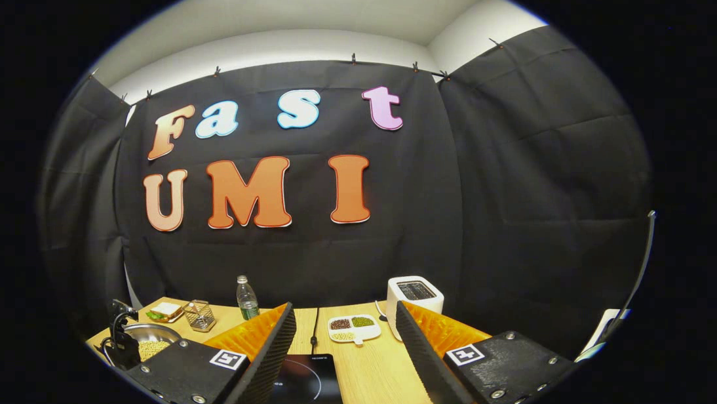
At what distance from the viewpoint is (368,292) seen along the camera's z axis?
2.664ft

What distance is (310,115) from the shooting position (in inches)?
32.39

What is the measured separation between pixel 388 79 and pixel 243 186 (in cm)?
92.9

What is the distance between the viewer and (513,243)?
68.5 centimetres

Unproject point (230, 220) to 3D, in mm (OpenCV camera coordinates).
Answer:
(-506, 76, 719)

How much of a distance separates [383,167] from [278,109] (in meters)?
0.544

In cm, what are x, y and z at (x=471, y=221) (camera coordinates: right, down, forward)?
(52.5, 9.3, 86.8)

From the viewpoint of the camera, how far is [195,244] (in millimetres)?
679

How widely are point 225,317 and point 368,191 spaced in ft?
2.615

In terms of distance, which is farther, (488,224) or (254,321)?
(488,224)

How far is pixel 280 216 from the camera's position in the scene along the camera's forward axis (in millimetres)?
766

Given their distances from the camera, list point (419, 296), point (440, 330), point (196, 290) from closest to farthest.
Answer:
point (440, 330), point (419, 296), point (196, 290)

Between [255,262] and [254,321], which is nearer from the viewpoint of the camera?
[254,321]

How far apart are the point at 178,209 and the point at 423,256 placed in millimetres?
1113

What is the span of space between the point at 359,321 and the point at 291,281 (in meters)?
0.344

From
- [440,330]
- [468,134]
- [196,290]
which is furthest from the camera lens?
[468,134]

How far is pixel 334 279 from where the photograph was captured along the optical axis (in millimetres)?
791

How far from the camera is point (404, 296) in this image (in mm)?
454

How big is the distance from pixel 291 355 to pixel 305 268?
437 mm

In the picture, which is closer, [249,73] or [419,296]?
[419,296]

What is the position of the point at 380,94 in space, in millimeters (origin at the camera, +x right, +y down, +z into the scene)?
(117, -594, 899)

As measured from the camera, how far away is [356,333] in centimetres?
48.8

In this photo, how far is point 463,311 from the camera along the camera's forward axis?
0.809 m
